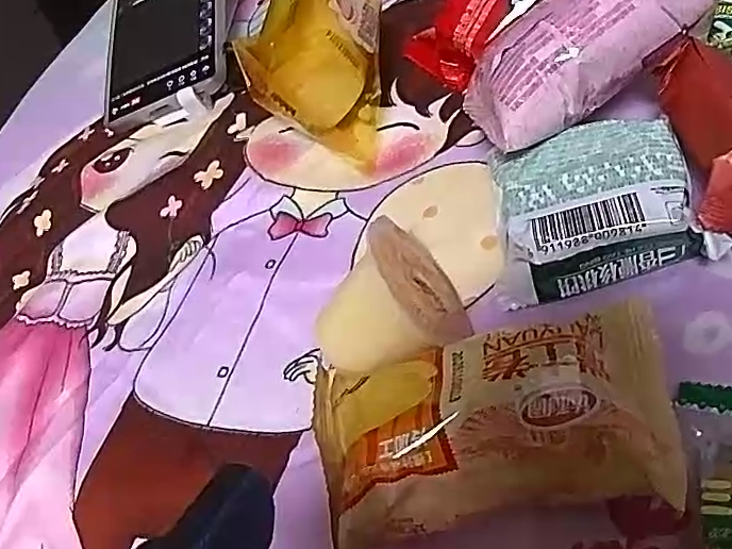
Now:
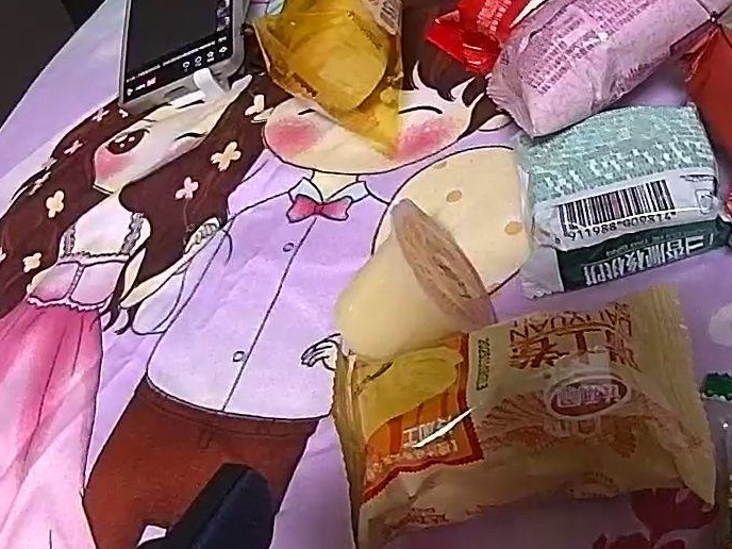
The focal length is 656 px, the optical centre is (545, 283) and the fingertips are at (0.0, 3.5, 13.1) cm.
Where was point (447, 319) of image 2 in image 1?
[422, 334]
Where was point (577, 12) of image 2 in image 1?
[548, 28]
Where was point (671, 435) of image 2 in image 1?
[642, 444]
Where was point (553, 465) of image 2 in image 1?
[528, 475]
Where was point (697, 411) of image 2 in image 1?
[669, 419]
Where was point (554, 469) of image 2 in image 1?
[529, 479]
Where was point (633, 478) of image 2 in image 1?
[607, 486]
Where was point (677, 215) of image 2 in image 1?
[648, 227]
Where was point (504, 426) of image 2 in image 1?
[477, 437]
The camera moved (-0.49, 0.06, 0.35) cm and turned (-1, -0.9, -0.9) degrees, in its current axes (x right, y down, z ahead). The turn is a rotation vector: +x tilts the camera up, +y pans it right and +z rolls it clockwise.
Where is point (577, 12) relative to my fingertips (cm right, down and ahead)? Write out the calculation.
In image 1: (548, 28)
Lens distortion: too large to triangulate
Depth ≈ 19.7 cm
Right of the camera ≈ 1.0 cm
Down from the camera ≈ -8.7 cm
Offset = (right, down, depth) − fingertips = (1.0, -8.7, 19.7) − (0.0, 3.5, 13.1) = (1.0, -12.2, 6.6) cm
Would the fingertips close on that exact spot? no
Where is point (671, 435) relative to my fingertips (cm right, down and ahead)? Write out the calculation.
In image 1: (642, 444)
Lens distortion: too large to triangulate
Depth ≈ 14.5 cm
Right of the camera ≈ 2.9 cm
Down from the camera ≈ 3.5 cm
Offset = (right, down, depth) − fingertips = (2.9, 3.5, 14.5) − (0.0, 3.5, 13.1) = (2.9, 0.0, 1.4) cm
Would the fingertips close on that exact spot? maybe
